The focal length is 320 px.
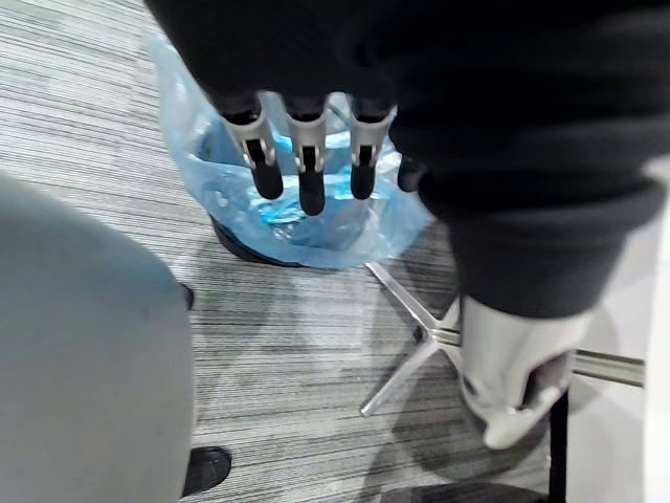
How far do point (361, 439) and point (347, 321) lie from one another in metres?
0.24

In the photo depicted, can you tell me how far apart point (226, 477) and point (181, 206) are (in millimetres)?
464

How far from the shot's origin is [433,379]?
734 mm

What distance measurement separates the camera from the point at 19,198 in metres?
0.10

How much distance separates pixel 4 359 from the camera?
7.5 cm

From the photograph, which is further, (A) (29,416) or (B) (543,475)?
(B) (543,475)

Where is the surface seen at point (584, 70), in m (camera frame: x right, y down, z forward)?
(0.028, -0.022, 0.037)

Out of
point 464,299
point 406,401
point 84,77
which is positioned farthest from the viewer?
point 406,401

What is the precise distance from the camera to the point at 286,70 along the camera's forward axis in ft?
0.21

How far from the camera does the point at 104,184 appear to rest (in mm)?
490

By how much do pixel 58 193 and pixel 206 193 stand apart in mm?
357

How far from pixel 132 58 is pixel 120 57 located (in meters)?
0.02

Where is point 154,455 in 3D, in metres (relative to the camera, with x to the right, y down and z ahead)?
(-0.068, 0.071, 0.114)

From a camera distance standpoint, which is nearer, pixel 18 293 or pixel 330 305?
pixel 18 293

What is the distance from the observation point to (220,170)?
0.26m

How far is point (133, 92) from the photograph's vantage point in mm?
516

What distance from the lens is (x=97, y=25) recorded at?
500mm

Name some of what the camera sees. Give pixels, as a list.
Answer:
- bag (305, 226)
